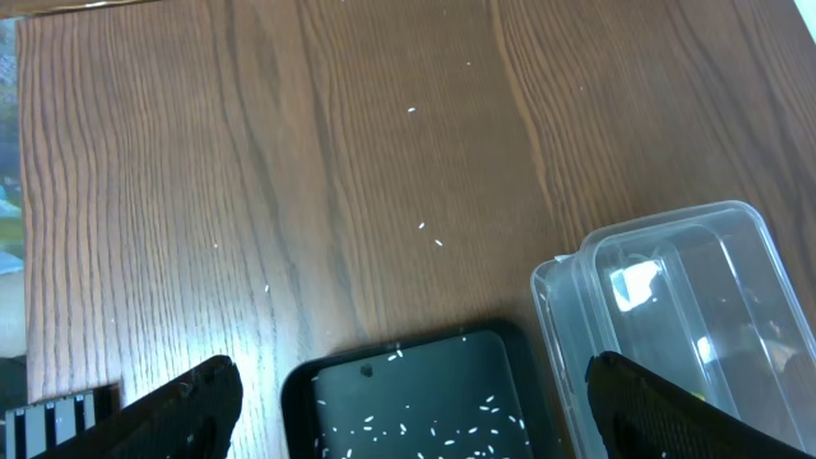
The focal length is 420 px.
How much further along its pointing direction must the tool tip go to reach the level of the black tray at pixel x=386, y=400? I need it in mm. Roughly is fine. 164
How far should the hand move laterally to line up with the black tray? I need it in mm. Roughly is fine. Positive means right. -19
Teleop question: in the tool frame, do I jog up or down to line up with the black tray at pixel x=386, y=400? down
